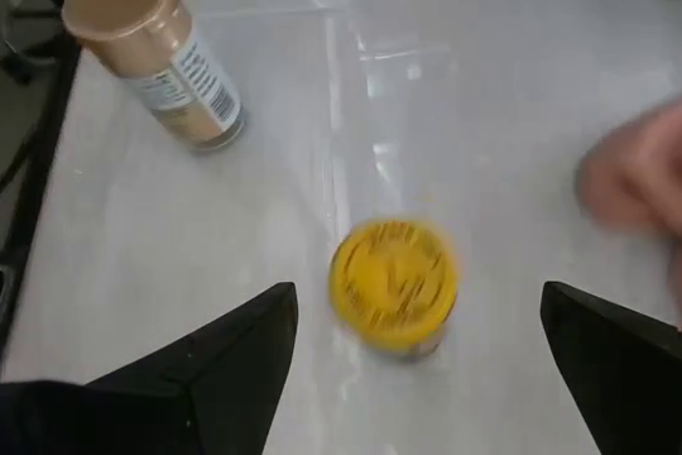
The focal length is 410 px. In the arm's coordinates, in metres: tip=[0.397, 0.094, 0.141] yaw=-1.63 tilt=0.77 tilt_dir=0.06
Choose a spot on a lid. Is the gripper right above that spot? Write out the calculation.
Lid: pixel (393, 281)
Going straight down, the gripper lands at: (428, 322)
Error right in the picture ≈ -0.013 m
Error up in the picture ≈ 0.015 m
Picture right, in the arm's axes = (cos(yaw), sin(yaw)) = (cos(-1.63), sin(-1.63)) = (-0.059, -0.998)
Picture up, in the arm's axes = (-sin(yaw), cos(yaw)) = (0.998, -0.059)
Move = error right * picture right + error up * picture up = -0.013 * (-0.059, -0.998) + 0.015 * (0.998, -0.059) = (0.016, 0.012) m
Target = tip + move = (0.397, 0.094) + (0.016, 0.012) = (0.413, 0.106) m
Length of the move = sqrt(0.016^2 + 0.012^2) = 0.02000 m
Lined up (within 0.02 m)? 0.02000 >= 0.02, so no
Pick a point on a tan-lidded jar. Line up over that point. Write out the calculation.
Tan-lidded jar: pixel (157, 63)
Going straight down, the gripper lands at: (428, 322)
Error right in the picture ≈ -0.147 m
Error up in the picture ≈ 0.149 m
Picture right, in the arm's axes = (cos(yaw), sin(yaw)) = (cos(-1.63), sin(-1.63)) = (-0.059, -0.998)
Picture up, in the arm's axes = (-sin(yaw), cos(yaw)) = (0.998, -0.059)
Move = error right * picture right + error up * picture up = -0.147 * (-0.059, -0.998) + 0.149 * (0.998, -0.059) = (0.157, 0.138) m
Target = tip + move = (0.397, 0.094) + (0.157, 0.138) = (0.554, 0.232) m
Length of the move = sqrt(0.157^2 + 0.138^2) = 0.209 m
Lined up to begin with (within 0.02 m)? 0.209 >= 0.02, so no
